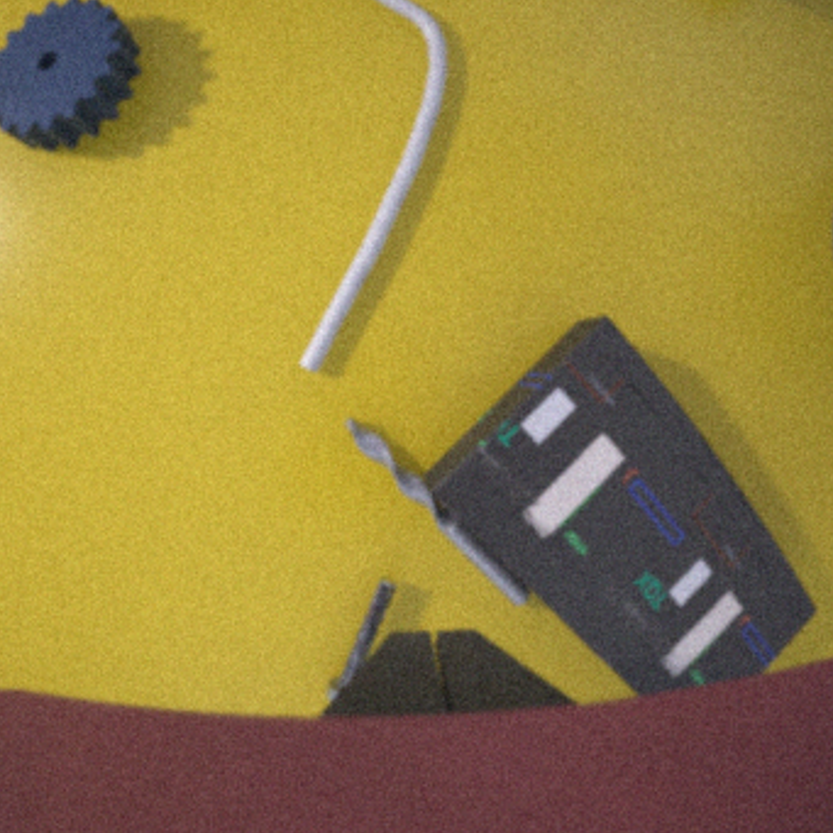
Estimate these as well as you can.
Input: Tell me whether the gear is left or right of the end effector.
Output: Left
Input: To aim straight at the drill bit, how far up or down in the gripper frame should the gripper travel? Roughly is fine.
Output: Up by 11 millimeters
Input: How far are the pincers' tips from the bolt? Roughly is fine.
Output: Roughly 59 millimeters
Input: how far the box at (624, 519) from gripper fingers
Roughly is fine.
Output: Roughly 68 millimeters
